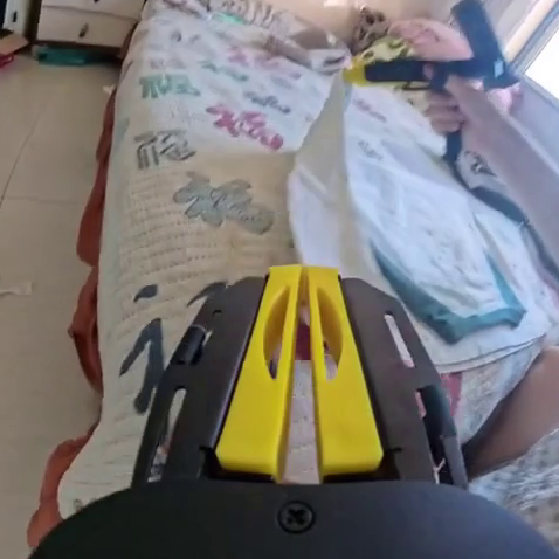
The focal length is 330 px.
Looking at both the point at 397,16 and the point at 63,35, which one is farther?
the point at 397,16

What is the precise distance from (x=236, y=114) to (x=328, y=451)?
49.6cm

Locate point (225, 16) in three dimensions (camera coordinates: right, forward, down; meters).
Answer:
(-0.237, 1.036, -1.027)

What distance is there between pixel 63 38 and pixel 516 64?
2.71 metres

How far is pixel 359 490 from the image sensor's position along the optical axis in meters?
0.05

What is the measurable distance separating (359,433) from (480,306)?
42.1 cm

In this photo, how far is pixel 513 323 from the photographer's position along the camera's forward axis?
420mm

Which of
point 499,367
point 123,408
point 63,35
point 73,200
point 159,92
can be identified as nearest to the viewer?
point 123,408

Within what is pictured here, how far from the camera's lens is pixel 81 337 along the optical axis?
447mm

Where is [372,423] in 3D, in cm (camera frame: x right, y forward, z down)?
(2.0, 6.8, 3.2)

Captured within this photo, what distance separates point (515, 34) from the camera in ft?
4.61

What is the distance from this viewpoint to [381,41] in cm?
163.4

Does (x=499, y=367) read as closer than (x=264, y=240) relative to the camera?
No

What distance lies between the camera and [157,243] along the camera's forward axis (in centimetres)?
25.8

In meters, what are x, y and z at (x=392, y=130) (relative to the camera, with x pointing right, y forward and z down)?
(0.302, 0.796, -0.402)

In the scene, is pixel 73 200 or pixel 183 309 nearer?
pixel 183 309

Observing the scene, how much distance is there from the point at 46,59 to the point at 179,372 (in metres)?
1.87

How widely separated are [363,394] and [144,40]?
885 millimetres

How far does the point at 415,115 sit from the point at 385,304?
4.432 feet

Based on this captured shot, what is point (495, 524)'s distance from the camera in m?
0.04

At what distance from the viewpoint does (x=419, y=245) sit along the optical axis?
0.43 m

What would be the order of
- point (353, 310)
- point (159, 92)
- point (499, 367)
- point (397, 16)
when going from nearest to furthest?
point (353, 310)
point (499, 367)
point (159, 92)
point (397, 16)

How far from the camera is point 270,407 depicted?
0.241 ft
